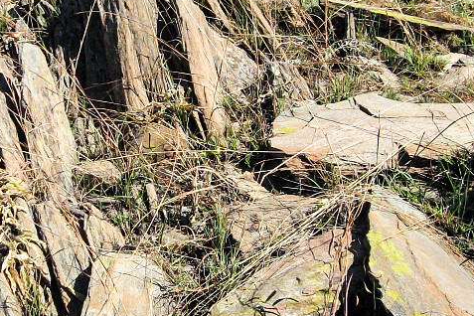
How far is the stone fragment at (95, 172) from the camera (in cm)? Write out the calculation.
Endpoints: (76, 166), (121, 175)
Physical span ≈ 25.7 cm
Span in the image = √((121 − 76)² + (175 − 166)²) = 46 px
Focal length ≈ 540 px
Depth = focal length × physical span / span in the image = 540 × 25.7 / 46 = 301.7 cm
